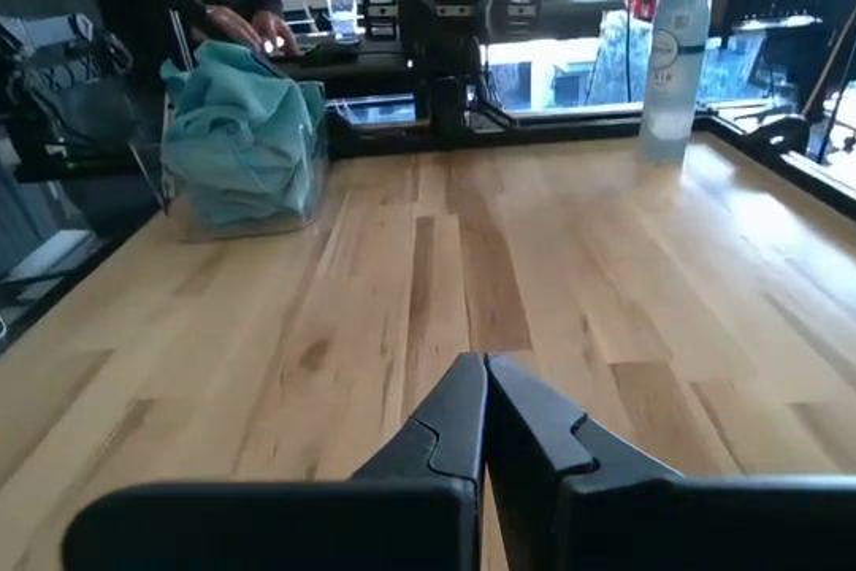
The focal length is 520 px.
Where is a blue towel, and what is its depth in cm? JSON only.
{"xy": [241, 140], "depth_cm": 47.0}
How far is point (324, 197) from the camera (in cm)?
61.8
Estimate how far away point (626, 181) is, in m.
0.591
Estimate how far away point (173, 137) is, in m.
0.465
